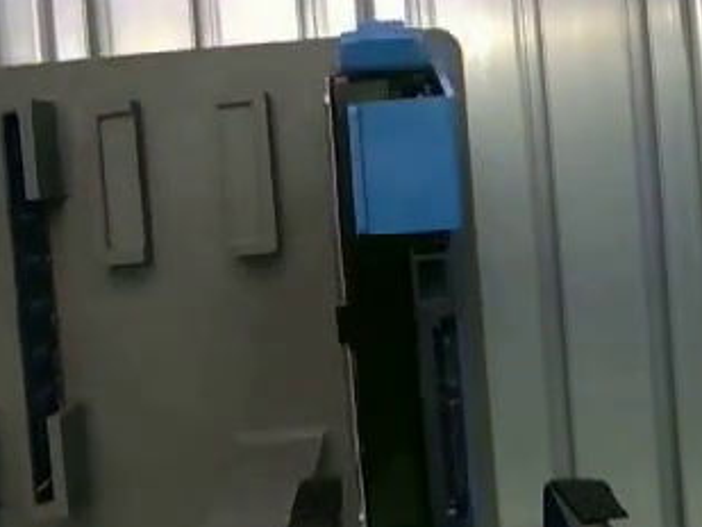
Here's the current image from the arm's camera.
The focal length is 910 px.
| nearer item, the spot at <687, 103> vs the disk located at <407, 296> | disk located at <407, 296> |
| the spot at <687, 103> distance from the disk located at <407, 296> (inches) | 8 |
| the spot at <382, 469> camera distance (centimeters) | 19 |
